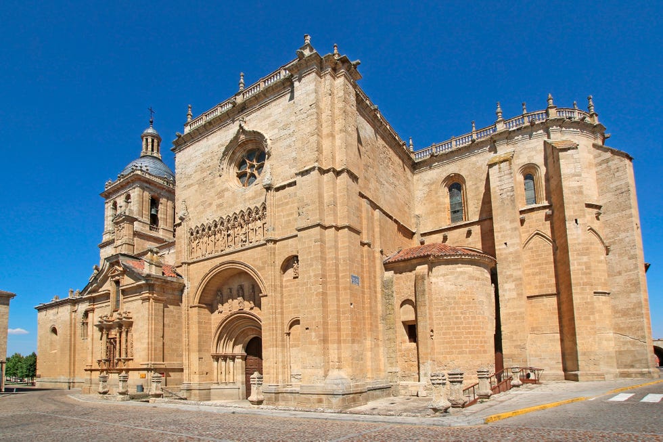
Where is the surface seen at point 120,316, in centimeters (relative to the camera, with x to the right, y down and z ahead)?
(-948, 428, 2181)

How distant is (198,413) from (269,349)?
3452mm

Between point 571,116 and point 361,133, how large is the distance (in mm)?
10467

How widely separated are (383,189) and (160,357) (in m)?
12.1

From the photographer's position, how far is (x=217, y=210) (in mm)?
21109

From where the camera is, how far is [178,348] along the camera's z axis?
21.4 m

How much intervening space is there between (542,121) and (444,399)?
15735mm

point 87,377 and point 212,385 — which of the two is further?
point 87,377

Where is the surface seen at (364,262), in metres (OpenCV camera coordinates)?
(1.23, 1.55, 18.22)

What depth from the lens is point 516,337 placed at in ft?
66.2

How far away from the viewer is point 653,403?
40.2 feet

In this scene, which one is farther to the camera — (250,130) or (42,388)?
(42,388)

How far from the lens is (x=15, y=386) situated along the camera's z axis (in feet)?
148

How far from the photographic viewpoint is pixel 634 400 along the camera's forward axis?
1290cm

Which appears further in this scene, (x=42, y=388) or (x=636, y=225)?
(x=42, y=388)

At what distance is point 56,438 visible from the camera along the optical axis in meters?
10.5

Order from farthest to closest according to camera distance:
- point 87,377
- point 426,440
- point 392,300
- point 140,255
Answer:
1. point 140,255
2. point 87,377
3. point 392,300
4. point 426,440

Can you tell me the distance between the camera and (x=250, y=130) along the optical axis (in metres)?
20.5

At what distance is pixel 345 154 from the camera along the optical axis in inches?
695

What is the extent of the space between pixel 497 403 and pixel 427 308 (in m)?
4.91

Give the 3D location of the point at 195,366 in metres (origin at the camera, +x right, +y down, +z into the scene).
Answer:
(-5.65, 6.02, 20.14)

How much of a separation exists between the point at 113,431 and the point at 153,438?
1926 mm

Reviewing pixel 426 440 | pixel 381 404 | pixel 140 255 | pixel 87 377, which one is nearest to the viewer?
pixel 426 440
